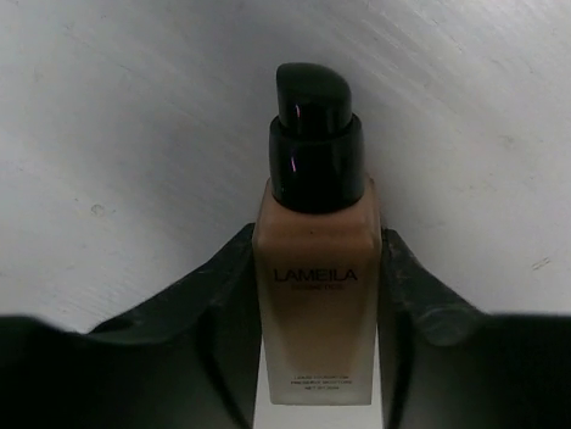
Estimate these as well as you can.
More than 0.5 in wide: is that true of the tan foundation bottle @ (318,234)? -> Yes
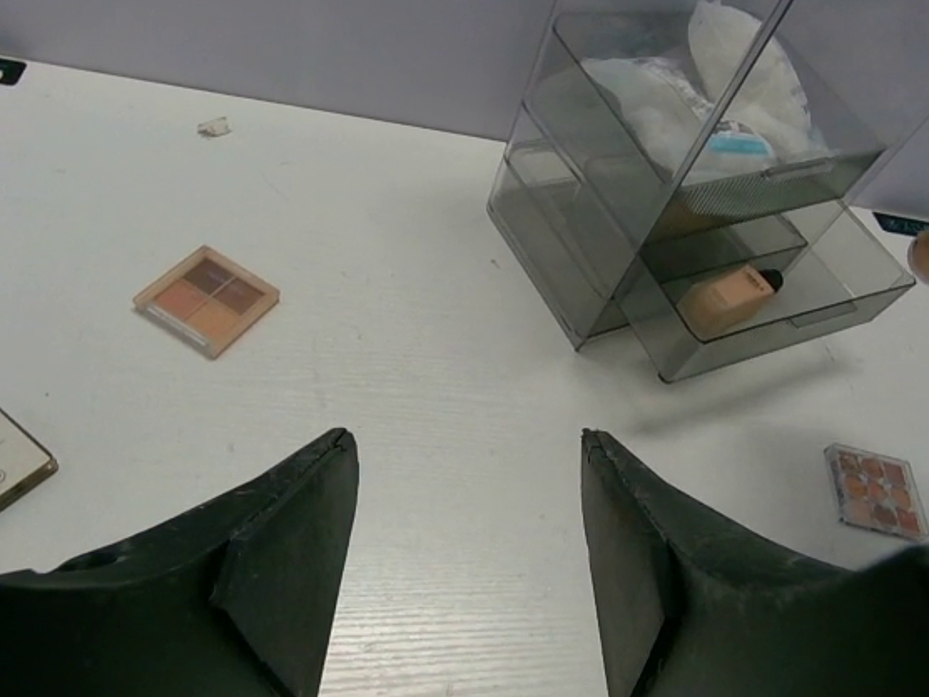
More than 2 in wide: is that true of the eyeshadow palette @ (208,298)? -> Yes
